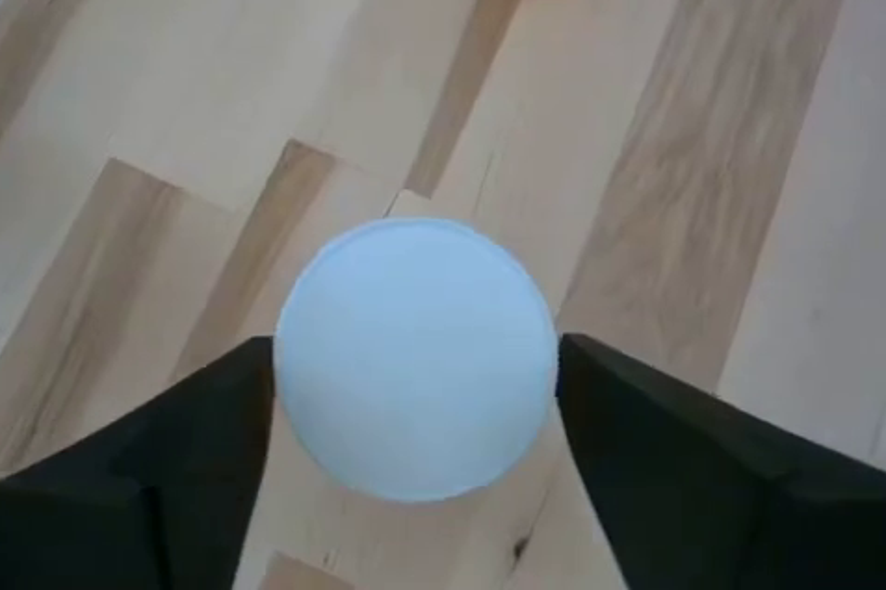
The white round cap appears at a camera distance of 9 centimeters.
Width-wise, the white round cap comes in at 4 centimeters.
